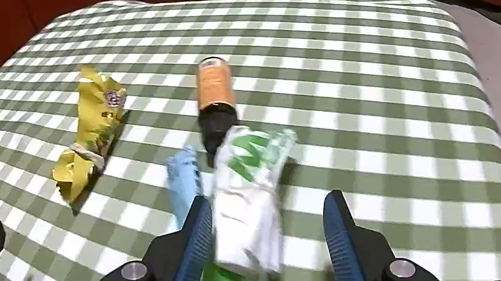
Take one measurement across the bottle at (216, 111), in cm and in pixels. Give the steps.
True size ≈ 2.1 cm
Edge pixels: (198, 114), (235, 109)
Size in the image = √((235 − 198)² + (114 − 109)²) = 37 px
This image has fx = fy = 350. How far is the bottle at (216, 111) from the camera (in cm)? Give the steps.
Depth = focal length × true size / size in the image = 350 × 2.1 / 37 = 19.9 cm
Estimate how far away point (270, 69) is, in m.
0.247
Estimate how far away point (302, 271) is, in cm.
13.7
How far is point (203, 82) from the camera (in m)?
0.207
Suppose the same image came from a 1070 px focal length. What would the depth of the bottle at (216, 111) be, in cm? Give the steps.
Depth = focal length × true size / size in the image = 1070 × 2.1 / 37 = 60.7 cm
